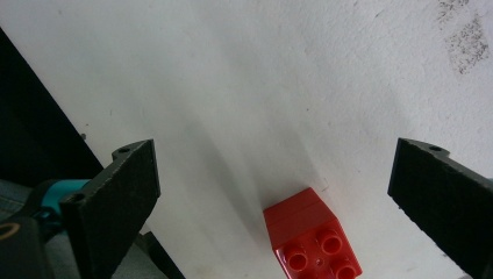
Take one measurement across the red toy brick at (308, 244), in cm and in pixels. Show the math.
True size ≈ 3.0 cm
Endpoints: (278, 260), (341, 228)
Apparent size = √((341 - 278)² + (260 - 228)²) = 71 px
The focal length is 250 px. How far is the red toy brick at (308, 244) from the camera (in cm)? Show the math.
Depth = focal length × true size / apparent size = 250 × 3.0 / 71 = 10.6 cm
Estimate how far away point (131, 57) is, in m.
0.13
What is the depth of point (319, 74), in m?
0.14
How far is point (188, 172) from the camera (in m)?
0.14
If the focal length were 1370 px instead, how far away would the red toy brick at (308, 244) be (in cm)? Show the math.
Depth = focal length × true size / apparent size = 1370 × 3.0 / 71 = 57.9 cm
